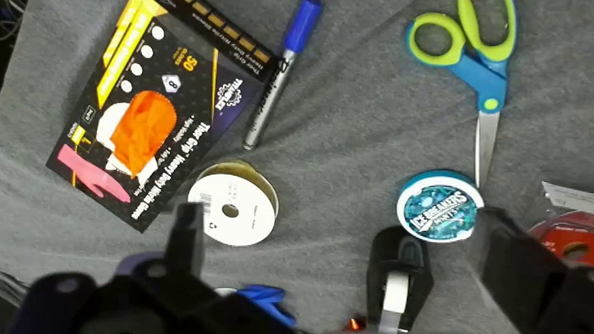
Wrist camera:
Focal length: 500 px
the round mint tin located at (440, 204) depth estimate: 51cm
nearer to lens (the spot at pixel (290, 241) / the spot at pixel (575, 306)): the spot at pixel (575, 306)
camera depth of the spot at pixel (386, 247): 53cm
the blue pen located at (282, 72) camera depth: 46cm
